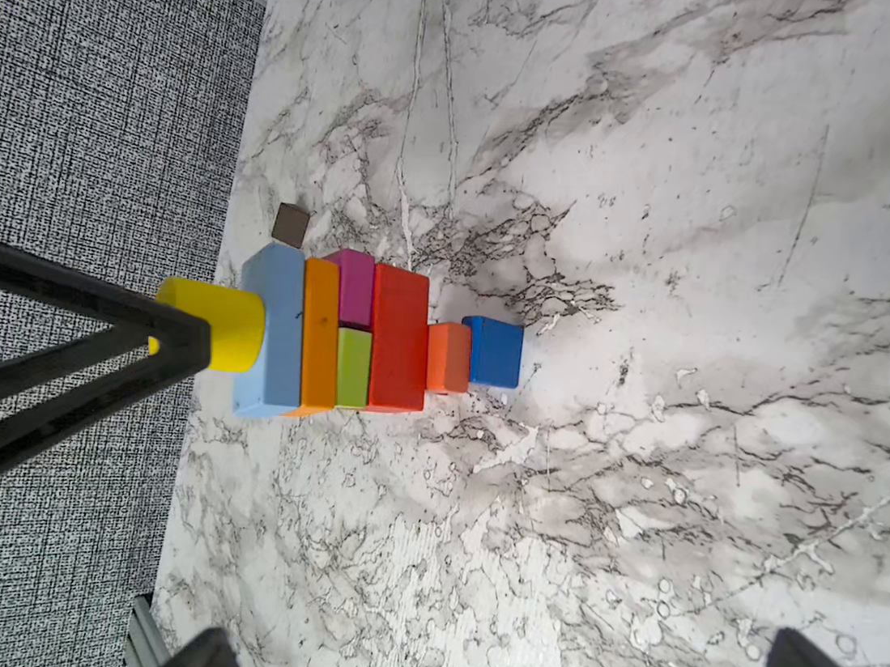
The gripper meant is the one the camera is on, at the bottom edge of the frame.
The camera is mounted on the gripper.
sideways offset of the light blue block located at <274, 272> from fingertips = 86 mm left
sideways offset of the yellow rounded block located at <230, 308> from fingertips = 96 mm left
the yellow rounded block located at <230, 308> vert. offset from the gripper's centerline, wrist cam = 12 mm up
